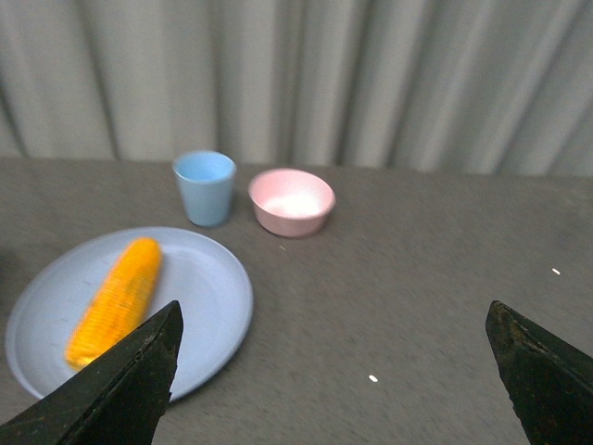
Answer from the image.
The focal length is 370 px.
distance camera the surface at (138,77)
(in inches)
The camera is 21.9 inches from the surface at (138,77).
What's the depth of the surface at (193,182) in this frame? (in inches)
I'd estimate 18.0 inches.
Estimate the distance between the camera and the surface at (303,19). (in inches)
It's about 22.4 inches away.
